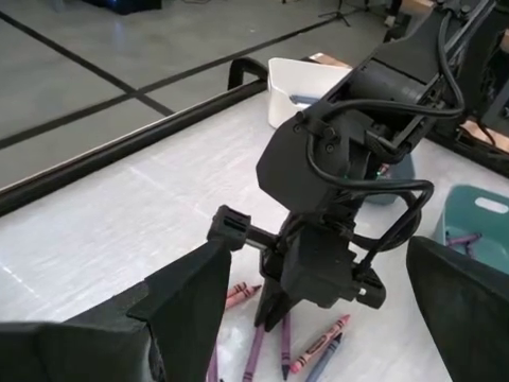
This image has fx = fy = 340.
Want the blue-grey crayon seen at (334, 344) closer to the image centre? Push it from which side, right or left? Right.
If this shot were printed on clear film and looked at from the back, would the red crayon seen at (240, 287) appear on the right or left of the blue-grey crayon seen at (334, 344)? Right.
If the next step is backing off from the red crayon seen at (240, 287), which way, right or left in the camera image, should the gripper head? Right.
